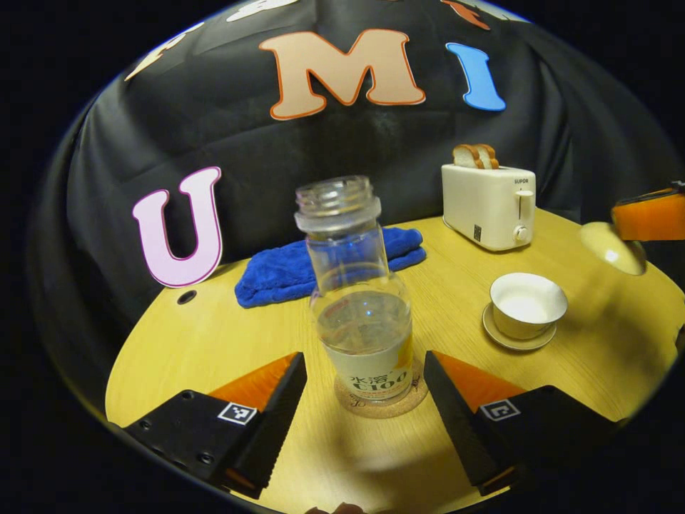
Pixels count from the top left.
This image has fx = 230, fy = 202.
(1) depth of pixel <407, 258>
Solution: Roughly 34.8 cm
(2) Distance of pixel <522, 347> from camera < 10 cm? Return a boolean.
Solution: False
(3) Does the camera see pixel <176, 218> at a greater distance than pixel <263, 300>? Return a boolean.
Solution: True
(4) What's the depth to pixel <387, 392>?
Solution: Roughly 12.7 cm
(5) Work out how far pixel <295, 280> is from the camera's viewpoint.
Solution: Roughly 33.6 cm
